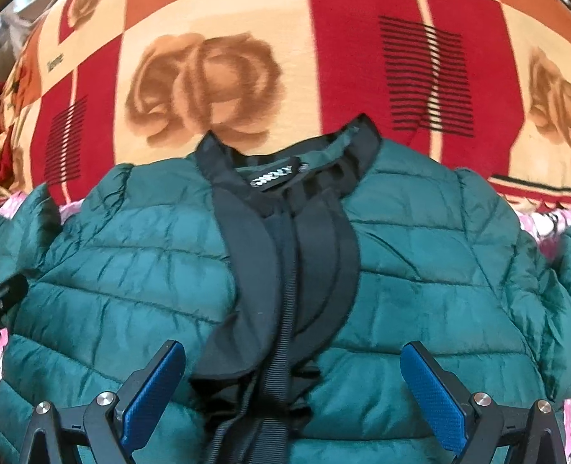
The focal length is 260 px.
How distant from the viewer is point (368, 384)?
108 mm

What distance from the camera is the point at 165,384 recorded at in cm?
8.2

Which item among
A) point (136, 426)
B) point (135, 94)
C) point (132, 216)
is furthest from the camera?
point (135, 94)

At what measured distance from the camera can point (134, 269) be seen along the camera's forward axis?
16.2cm

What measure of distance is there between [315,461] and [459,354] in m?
0.104

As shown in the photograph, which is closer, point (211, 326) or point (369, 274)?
point (211, 326)

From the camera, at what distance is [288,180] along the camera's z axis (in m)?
0.216

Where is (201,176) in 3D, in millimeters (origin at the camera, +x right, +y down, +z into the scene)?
(-79, -54, 233)

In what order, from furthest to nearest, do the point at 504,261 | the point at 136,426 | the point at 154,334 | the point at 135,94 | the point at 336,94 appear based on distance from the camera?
1. the point at 135,94
2. the point at 336,94
3. the point at 504,261
4. the point at 154,334
5. the point at 136,426

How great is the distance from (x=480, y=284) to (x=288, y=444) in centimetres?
16.5

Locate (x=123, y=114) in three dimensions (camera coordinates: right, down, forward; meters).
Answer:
(-0.208, -0.161, 0.264)

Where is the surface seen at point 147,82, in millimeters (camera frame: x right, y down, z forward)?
(-166, -191, 247)

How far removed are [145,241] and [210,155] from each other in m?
0.104

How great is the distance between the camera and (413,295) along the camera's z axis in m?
0.149

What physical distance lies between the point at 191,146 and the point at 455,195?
0.880 feet

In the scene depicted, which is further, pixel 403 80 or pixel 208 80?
pixel 208 80

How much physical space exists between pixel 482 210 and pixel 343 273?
0.147 m

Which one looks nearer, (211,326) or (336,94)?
(211,326)

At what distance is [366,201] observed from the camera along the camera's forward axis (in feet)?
0.667

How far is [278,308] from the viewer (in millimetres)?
133

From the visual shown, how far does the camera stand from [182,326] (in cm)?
13.2

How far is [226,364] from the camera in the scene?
10.8 cm

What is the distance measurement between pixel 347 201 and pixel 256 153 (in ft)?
0.360
